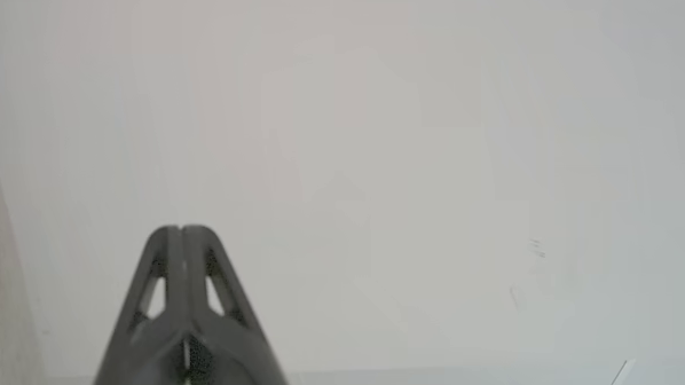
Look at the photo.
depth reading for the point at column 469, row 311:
32.7 inches
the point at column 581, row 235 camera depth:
31.1 inches
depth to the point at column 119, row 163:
25.0 inches
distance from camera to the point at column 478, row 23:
23.9 inches
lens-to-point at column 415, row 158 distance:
27.4 inches
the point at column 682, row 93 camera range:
27.3 inches
